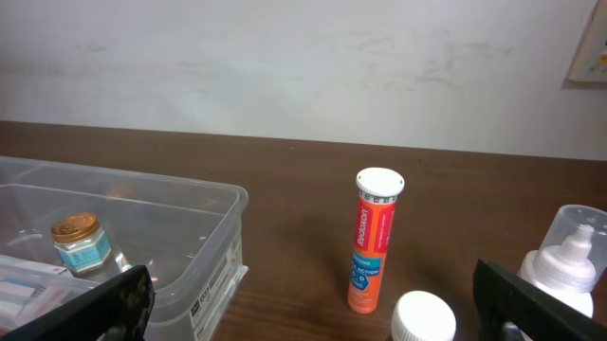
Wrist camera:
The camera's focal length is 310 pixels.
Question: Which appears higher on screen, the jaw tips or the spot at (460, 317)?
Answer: The jaw tips

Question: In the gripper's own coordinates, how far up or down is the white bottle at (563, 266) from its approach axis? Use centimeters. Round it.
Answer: Down: 6 cm

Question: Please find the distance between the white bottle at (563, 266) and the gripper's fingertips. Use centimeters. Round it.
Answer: 18 cm

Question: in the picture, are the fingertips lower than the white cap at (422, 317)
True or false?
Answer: False

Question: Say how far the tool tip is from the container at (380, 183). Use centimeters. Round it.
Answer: 14 cm

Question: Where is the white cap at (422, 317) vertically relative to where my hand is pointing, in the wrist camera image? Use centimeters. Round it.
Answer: Down: 6 cm

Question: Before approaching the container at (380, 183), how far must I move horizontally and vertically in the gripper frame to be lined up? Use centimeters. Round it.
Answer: Right: 6 cm, then down: 3 cm

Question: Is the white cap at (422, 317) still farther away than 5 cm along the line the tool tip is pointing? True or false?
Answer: False

